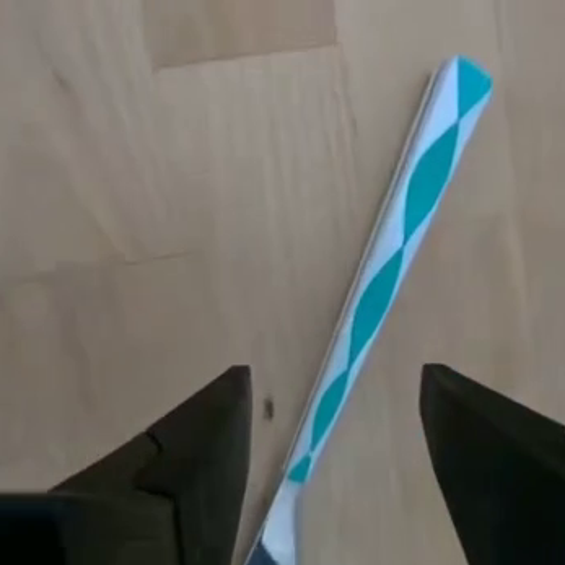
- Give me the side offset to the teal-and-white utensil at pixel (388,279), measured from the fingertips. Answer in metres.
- 0.018 m right, more or less.
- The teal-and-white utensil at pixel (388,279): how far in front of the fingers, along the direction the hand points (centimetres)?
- The teal-and-white utensil at pixel (388,279) is 4.1 cm ahead.
